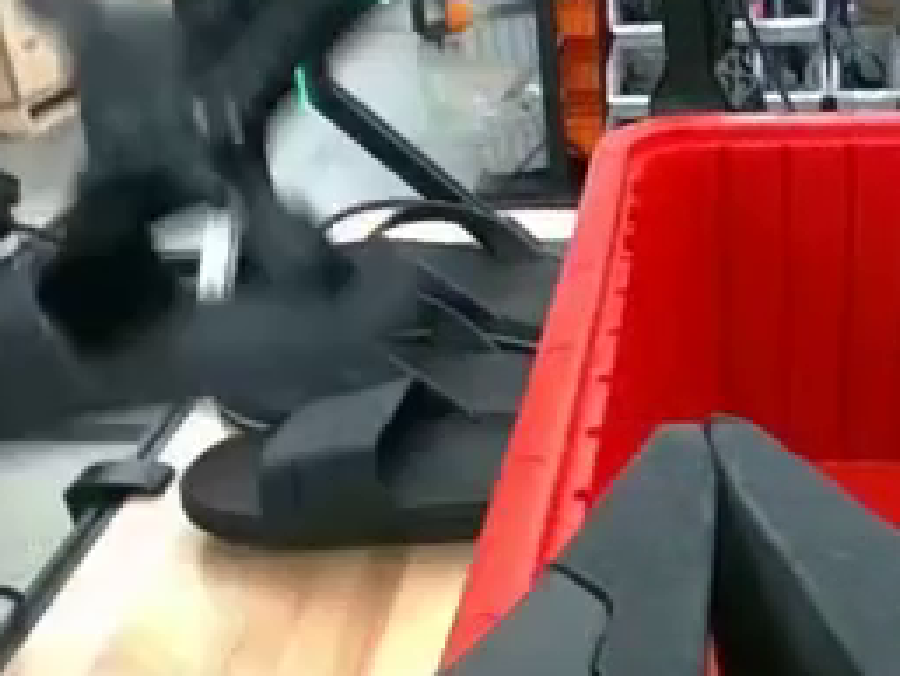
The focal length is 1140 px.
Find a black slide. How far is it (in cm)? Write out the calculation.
Pixel: (369, 474)
Edge pixels: (343, 392), (386, 544)
Apparent size = √((386 − 343)² + (544 − 392)²) = 158 px
Actual size ≈ 8.9 cm
Distance = focal length × actual size ÷ apparent size = 1140 × 8.9 ÷ 158 = 64.2 cm
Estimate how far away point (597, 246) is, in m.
0.452
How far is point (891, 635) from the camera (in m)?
0.064
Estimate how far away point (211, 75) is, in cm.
45.8
